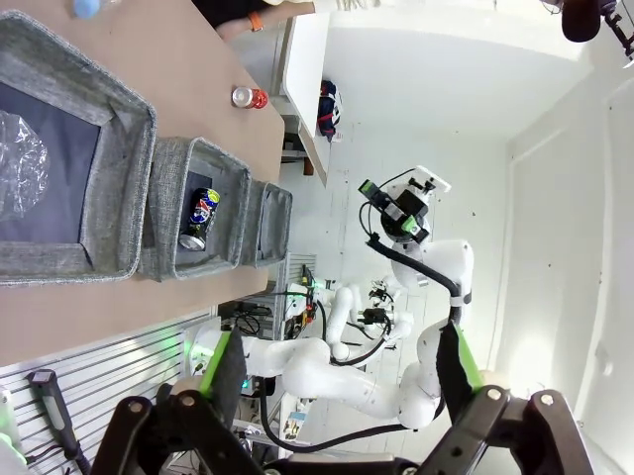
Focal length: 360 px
Is the point at (x=344, y=384) or the point at (x=364, y=239) the nearer one? The point at (x=344, y=384), it seems.
Is it the point at (x=581, y=389) or the point at (x=67, y=293) that's closer to the camera? the point at (x=67, y=293)
I'm wondering how far the point at (x=581, y=389) is from the point at (x=503, y=187). In m, please. Looks like 2.28 m.
Please tell me the depth of the point at (x=116, y=15) as seen from the camera. In m, please. About 0.37 m.
